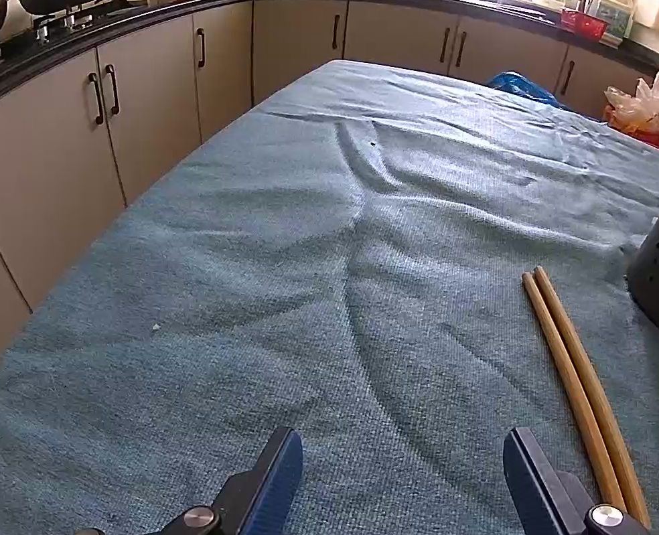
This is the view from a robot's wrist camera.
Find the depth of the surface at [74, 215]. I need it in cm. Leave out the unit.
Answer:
82.9
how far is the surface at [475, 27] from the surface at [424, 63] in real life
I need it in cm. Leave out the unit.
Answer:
21.8
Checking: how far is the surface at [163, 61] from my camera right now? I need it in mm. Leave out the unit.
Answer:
970
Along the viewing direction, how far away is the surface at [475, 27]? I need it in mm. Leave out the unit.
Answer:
1125
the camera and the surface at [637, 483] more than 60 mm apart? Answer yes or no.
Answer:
yes
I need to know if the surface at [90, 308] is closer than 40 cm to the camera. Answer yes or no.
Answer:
yes
